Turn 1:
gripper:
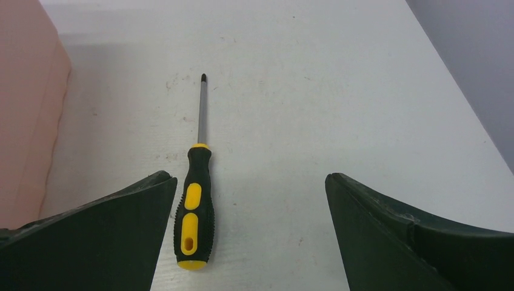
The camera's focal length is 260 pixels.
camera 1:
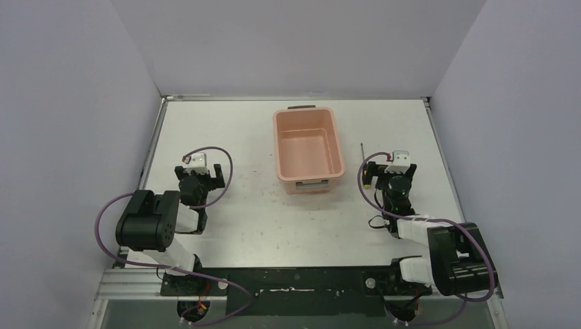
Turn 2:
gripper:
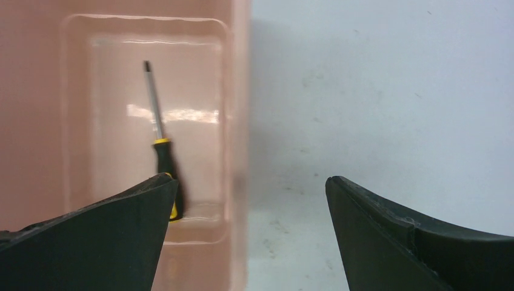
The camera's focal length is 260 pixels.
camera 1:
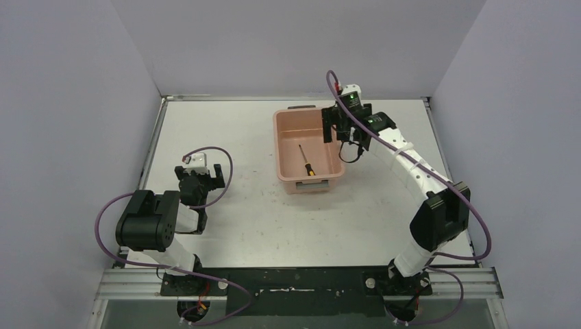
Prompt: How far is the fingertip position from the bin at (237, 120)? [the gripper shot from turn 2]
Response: About 0.061 meters.

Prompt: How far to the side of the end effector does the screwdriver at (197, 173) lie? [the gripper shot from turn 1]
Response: Left by 0.045 meters.

